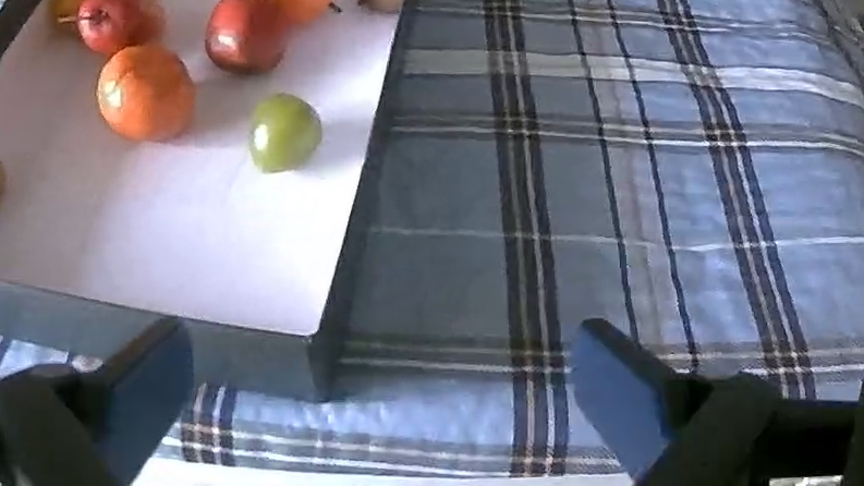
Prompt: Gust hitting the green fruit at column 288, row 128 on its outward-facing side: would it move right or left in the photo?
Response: right

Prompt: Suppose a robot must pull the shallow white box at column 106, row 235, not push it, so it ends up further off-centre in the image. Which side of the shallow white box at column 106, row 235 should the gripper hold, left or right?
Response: left

